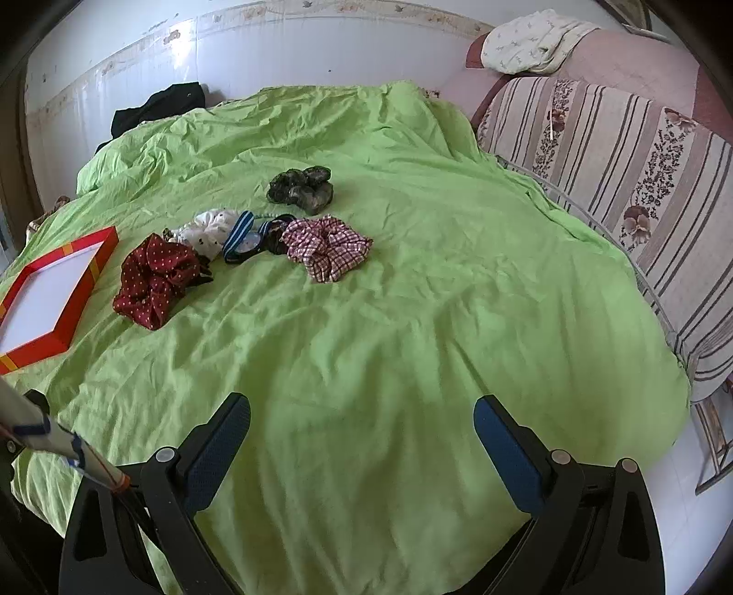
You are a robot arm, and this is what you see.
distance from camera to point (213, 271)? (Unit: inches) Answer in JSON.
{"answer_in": 10.7}

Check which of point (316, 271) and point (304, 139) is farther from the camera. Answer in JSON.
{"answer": "point (304, 139)"}

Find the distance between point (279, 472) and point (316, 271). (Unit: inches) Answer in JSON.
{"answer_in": 6.8}

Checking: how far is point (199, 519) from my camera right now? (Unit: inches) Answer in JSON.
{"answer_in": 4.2}

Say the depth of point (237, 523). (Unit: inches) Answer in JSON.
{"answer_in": 4.3}

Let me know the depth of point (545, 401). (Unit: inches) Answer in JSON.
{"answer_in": 6.4}

